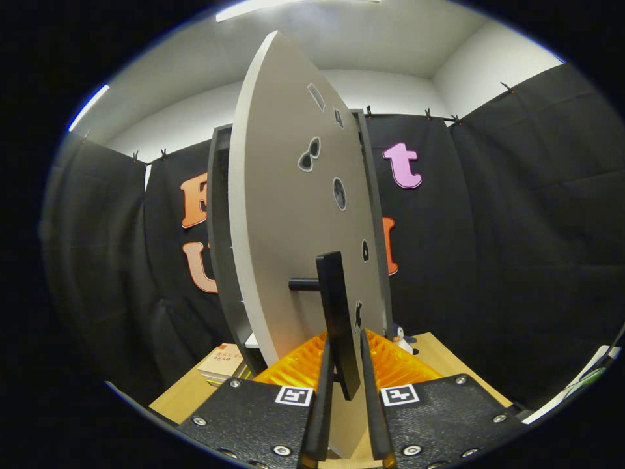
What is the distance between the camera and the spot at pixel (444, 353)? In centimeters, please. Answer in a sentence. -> The estimated depth of the spot at pixel (444, 353) from the camera is 57.4 cm.
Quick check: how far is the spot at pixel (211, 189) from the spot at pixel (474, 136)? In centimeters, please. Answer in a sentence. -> From the spot at pixel (211, 189) to the spot at pixel (474, 136) it is 118.2 cm.
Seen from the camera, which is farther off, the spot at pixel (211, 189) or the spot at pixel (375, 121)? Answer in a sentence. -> Out of the spot at pixel (211, 189) and the spot at pixel (375, 121), the one further from the camera is the spot at pixel (375, 121).
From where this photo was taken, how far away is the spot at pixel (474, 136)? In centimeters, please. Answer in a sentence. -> The z-distance from the camera to the spot at pixel (474, 136) is 75.1 cm.
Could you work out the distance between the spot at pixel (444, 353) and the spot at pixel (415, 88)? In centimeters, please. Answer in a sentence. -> distance from the spot at pixel (444, 353) to the spot at pixel (415, 88) is roughly 185.5 cm
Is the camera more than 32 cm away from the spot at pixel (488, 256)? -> Yes.
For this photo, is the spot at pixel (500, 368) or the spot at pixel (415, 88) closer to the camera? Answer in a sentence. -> Looking at the spot at pixel (500, 368) and the spot at pixel (415, 88), what sits nearer the lens is the spot at pixel (500, 368).
